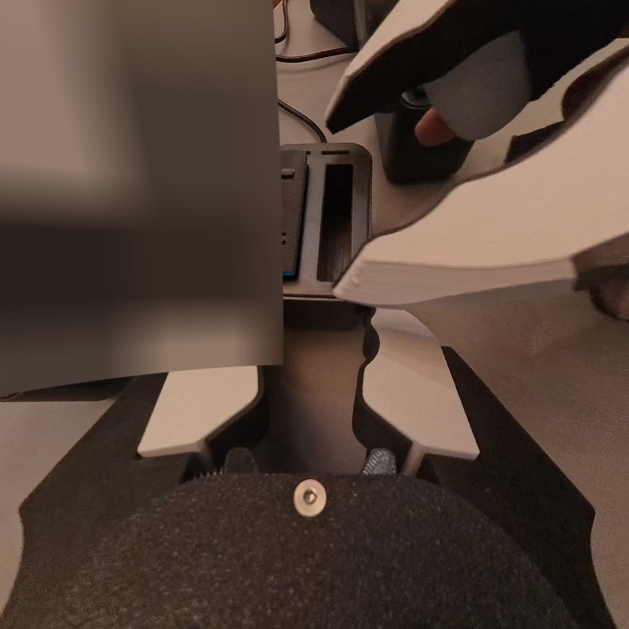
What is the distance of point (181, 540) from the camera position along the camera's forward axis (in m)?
0.044

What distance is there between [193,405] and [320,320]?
6.4cm

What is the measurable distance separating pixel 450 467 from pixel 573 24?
0.119 meters

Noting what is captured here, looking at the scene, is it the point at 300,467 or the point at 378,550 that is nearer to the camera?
the point at 378,550

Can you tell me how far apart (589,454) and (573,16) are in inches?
6.18

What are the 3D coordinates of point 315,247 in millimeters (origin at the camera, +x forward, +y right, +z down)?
(104, 0, -26)

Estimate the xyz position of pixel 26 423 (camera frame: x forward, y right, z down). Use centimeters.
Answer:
(14.4, -15.2, 5.7)

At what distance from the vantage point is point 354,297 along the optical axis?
0.262 ft

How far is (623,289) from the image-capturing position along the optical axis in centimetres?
12.0

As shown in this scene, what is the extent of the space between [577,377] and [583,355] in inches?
0.47

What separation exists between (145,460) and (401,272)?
71 mm

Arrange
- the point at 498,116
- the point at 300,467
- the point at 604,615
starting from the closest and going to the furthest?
the point at 604,615 < the point at 498,116 < the point at 300,467

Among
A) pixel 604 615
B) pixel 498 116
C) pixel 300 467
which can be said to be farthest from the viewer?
pixel 300 467

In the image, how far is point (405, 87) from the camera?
0.289ft

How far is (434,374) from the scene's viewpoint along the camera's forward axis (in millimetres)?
81

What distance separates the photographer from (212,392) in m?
0.074

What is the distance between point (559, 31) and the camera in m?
0.074

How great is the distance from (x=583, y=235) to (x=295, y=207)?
8.5cm

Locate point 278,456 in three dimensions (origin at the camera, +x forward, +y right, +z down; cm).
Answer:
(13.0, -1.7, 6.7)

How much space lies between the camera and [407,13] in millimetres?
75

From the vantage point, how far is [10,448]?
141 mm

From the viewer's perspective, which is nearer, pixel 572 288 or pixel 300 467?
pixel 572 288

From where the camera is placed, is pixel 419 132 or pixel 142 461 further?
pixel 419 132
